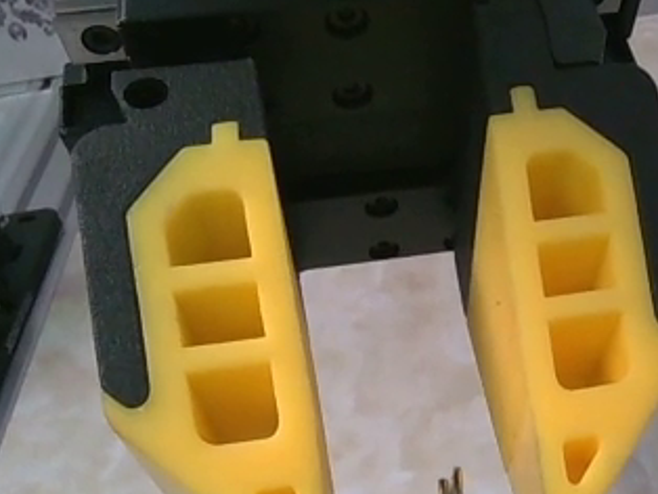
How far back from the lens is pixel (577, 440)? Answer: 0.104 meters
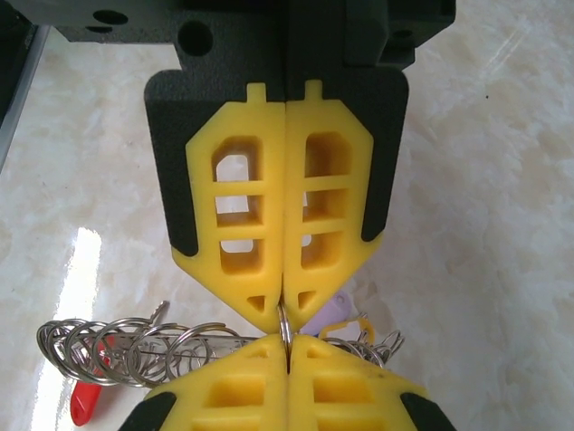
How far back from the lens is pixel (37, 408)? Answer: 0.206 meters
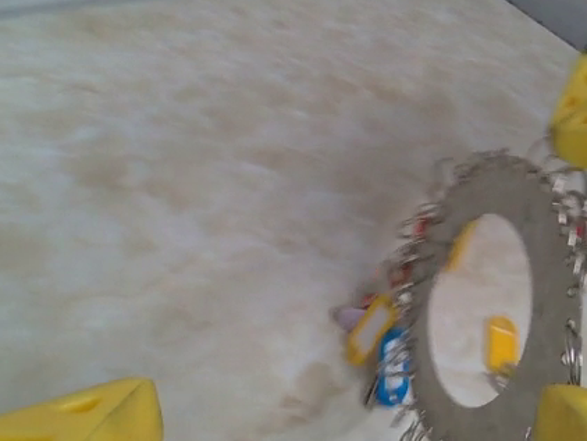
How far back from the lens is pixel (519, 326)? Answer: 0.380 meters
